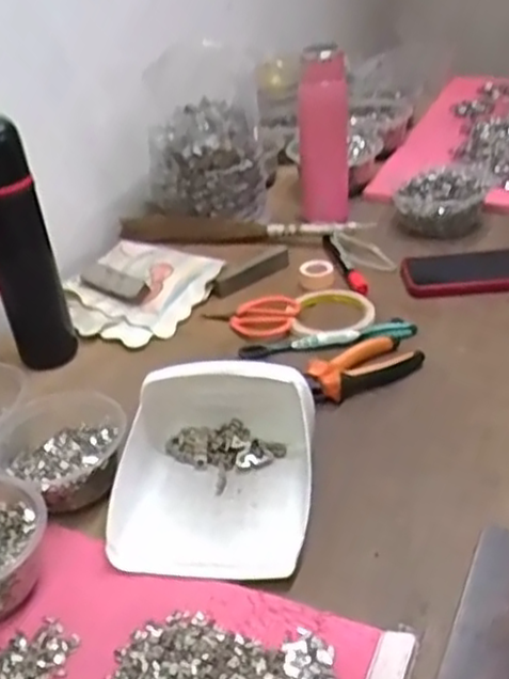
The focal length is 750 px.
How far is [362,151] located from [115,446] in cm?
67.5

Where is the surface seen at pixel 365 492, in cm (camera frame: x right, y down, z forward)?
(9.1, 12.5, 60.7)

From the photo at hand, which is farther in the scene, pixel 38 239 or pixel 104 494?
pixel 38 239

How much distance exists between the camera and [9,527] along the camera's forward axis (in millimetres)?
540

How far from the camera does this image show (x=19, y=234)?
0.735 meters

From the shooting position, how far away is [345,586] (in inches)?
20.55

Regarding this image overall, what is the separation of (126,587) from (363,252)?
1.845ft

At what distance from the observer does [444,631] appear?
49.2cm

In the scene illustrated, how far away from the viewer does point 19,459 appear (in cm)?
62.5

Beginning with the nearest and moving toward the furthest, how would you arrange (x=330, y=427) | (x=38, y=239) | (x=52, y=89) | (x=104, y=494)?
(x=104, y=494), (x=330, y=427), (x=38, y=239), (x=52, y=89)

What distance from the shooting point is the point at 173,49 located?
1029 mm

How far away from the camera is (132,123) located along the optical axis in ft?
3.391

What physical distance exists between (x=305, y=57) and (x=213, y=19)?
0.440 meters

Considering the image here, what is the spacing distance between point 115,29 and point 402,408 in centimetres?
64.2

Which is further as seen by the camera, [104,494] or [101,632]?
[104,494]

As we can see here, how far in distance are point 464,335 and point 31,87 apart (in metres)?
0.589

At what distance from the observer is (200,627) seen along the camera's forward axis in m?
0.488

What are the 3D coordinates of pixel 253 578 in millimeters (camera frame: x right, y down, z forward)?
(-1, 172, 526)

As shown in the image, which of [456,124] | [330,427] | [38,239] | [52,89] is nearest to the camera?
[330,427]

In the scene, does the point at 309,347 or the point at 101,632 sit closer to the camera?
the point at 101,632

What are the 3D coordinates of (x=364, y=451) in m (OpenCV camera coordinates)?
(0.096, 0.098, 0.650)

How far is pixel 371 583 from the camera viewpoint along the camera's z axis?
1.723 ft

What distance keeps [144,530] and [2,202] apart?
1.127 feet
